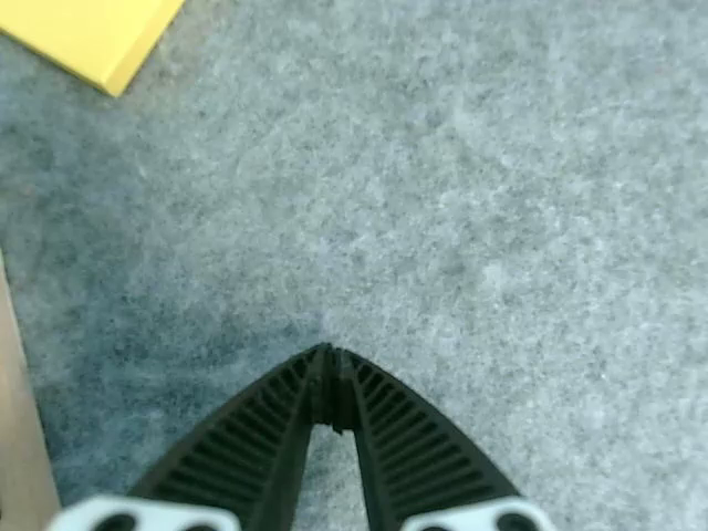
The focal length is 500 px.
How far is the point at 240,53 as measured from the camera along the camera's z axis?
14.9cm

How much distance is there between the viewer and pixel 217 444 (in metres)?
0.09

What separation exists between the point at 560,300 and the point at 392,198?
5.4 cm

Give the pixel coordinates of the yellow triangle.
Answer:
[87,33]

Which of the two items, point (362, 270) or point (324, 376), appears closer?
point (324, 376)

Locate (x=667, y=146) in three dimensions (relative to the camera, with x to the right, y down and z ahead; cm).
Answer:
(8.4, -3.3, 14.0)

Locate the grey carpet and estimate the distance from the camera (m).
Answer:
(497, 165), 0.141 m

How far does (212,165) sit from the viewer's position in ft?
0.47

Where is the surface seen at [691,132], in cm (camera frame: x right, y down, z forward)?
(9.1, -3.8, 14.1)

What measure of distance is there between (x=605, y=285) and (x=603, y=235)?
0.046ft

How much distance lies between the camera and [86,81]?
149 millimetres

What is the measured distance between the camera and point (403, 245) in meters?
0.14

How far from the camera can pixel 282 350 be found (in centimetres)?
13.7

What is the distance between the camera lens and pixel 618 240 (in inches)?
5.42

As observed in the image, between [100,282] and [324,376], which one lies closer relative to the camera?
[324,376]

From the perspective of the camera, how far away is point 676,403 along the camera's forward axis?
131mm

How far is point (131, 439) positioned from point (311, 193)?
0.273ft

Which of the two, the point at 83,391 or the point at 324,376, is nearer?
the point at 324,376

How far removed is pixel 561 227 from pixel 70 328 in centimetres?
14.0
